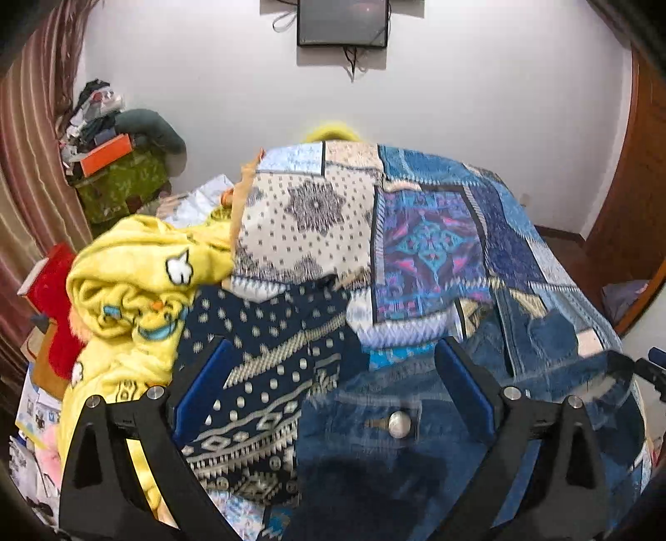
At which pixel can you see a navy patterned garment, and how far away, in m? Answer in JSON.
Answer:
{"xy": [258, 374], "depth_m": 0.246}

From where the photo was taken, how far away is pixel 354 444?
0.18 meters

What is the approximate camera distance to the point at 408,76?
36.28 inches

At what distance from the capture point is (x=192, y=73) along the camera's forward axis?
34.25 inches

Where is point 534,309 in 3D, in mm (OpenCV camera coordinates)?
(348, 72, 338)

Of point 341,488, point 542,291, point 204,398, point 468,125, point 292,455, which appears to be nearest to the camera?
point 204,398

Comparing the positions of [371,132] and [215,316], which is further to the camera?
[371,132]

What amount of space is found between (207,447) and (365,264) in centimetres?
34.9

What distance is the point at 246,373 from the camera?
0.24 metres

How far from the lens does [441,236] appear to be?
406mm

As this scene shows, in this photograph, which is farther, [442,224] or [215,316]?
[442,224]

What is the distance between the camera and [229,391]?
0.22 meters

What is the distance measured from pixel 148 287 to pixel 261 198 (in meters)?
0.22

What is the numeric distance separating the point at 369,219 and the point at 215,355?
1.308ft

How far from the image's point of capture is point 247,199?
1.290 feet

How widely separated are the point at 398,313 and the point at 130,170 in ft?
4.38

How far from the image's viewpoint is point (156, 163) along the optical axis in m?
1.10

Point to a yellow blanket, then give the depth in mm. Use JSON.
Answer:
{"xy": [129, 282], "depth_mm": 248}

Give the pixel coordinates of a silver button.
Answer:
[398,423]

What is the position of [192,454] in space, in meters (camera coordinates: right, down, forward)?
(-0.131, 0.173, 0.163)

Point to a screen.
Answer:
[344, 23]
